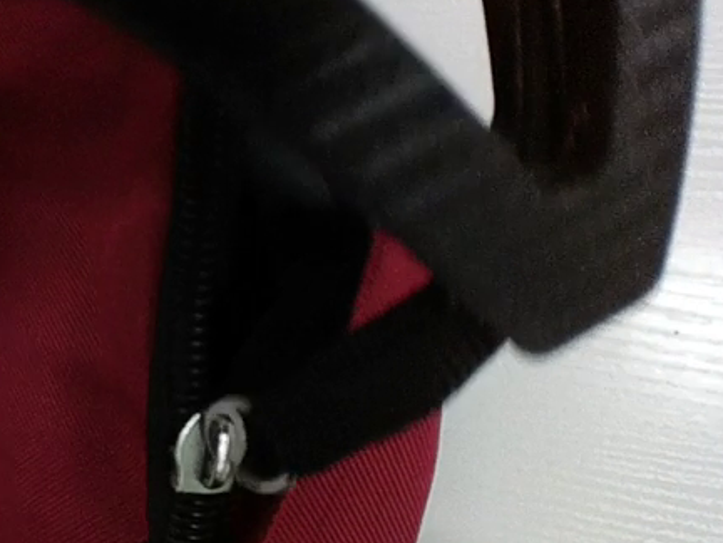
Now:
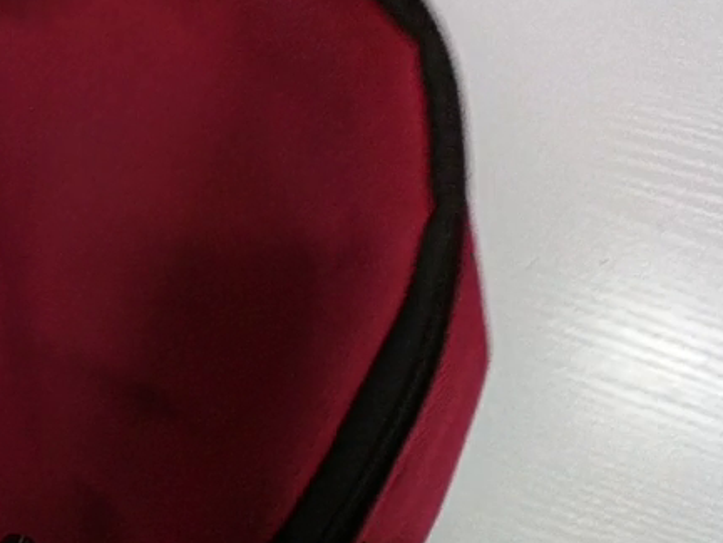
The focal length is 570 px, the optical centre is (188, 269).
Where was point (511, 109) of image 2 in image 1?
hidden
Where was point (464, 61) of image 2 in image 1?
[469, 92]
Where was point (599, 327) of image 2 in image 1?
[669, 415]
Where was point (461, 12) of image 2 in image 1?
[456, 29]
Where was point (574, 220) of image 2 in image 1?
hidden
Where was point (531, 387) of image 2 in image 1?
[589, 499]
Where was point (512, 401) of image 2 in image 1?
[567, 517]
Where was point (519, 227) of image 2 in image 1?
hidden
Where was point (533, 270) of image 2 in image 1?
[583, 356]
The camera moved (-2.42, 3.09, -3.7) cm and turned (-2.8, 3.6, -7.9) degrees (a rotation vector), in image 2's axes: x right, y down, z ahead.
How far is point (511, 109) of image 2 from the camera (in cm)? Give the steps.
Same point in image 1: hidden, so can't triangulate
Depth ≈ 18.4 cm
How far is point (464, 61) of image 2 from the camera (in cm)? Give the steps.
Same point in image 1: (469, 92)
Lens distortion: too large to triangulate
Depth ≈ 19.5 cm
